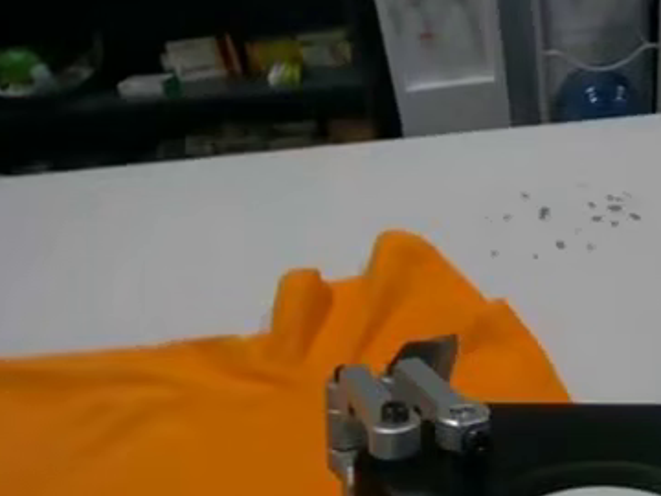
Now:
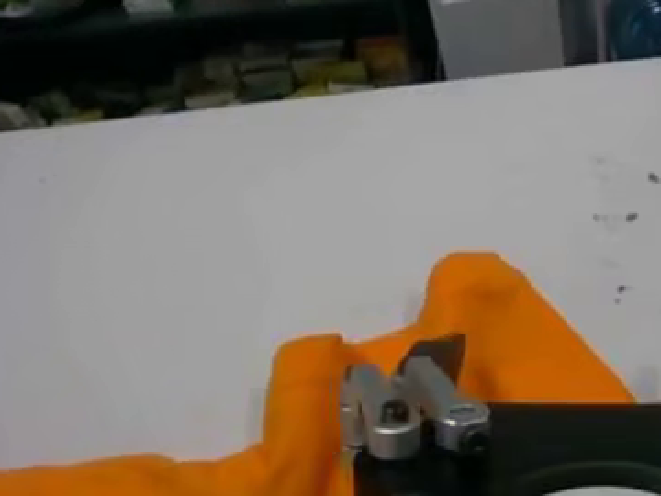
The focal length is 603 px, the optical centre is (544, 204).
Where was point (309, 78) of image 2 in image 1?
hidden
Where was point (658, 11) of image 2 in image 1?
[595, 101]
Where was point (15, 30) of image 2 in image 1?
[16, 107]
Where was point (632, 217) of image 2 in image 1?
[506, 216]
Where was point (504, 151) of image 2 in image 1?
[430, 180]
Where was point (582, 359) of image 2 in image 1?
[461, 283]
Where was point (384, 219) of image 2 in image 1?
[348, 219]
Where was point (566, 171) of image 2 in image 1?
[469, 191]
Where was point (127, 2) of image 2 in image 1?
[122, 85]
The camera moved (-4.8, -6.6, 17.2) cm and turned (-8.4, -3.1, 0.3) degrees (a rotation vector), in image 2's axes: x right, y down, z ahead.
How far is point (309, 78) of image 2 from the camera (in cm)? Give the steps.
Same point in image 1: hidden, so can't triangulate
Estimated depth ≈ 168.9 cm
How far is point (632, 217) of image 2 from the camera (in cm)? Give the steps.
Same point in image 1: (506, 216)
Lens distortion: small
Without the rotation = (506, 216) rotated by (8.4, 3.1, -0.3) degrees = (538, 127)
Disparity in x = 538 - 632 = -94 px
Pixels from centre = 538 - 544 = -6 px
Depth = (focal length × move right - pixels from centre × move ahead) / disparity = (603 × (-4.8) - (-6) × 17.2) / (-94) = (-2894.4 - (-103.2)) / (-94) = -2791.2 / (-94) = 29.7 cm
